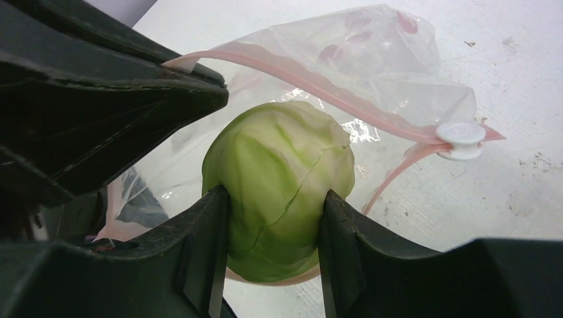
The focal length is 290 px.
From the camera, how far is the surface at (301, 266)? A rough figure will do.
Answer:
135mm.
How far does the camera sit from the surface at (87, 94)? A rough figure will do.
Answer:
81mm.
Give me the range from the camera to the surface at (433, 77). A rough figure will do.
Answer:
330mm.
Work out how far the surface at (87, 94) is from the surface at (370, 24). A rough figure will do.
Answer:
369mm.
Please tell me the depth of the surface at (153, 57) as seen from the camera. A rough figure will do.
Answer:
108mm.
